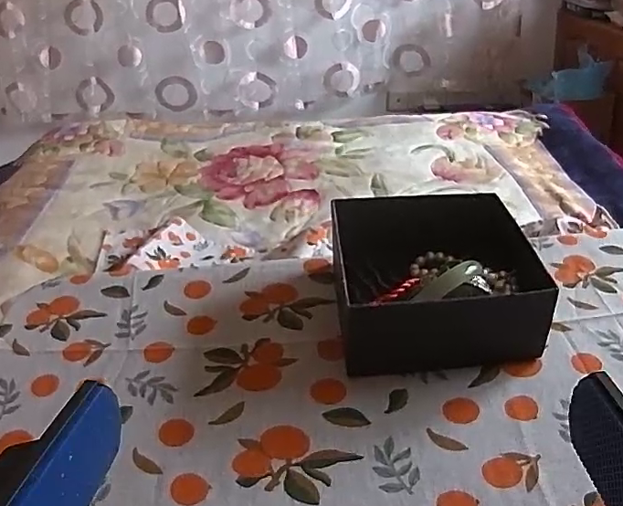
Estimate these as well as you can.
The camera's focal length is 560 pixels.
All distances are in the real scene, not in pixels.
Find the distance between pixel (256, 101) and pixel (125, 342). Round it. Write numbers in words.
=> Seventy-five inches
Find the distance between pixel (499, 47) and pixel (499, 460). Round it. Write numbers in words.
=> Eighty-five inches
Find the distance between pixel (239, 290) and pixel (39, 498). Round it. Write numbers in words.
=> Thirteen inches
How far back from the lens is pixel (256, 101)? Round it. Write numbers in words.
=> Eighty-five inches
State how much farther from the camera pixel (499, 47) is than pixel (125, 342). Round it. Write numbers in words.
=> Sixty-eight inches
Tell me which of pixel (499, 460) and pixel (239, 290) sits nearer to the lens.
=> Pixel (499, 460)
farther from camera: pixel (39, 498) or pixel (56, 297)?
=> Pixel (56, 297)
